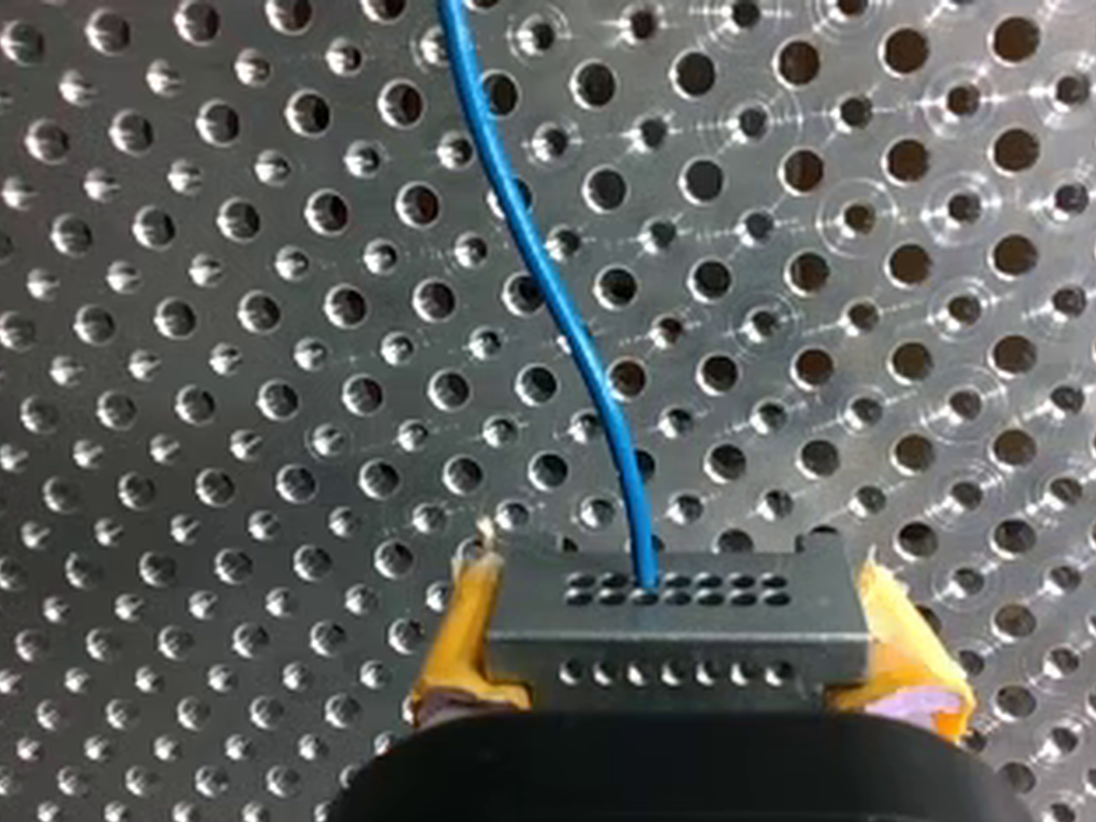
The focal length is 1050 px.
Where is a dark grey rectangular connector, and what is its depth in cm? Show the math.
Pixel: (747, 634)
Edge pixels: (491, 622), (866, 622)
Size in pixels = 866 - 491 = 375 px
Physical size ≈ 4.3 cm
Distance = focal length * physical size / size in pixels = 1050 * 4.3 / 375 = 12.0 cm
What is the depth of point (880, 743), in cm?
8.6
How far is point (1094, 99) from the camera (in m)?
0.199
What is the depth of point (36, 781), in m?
0.282
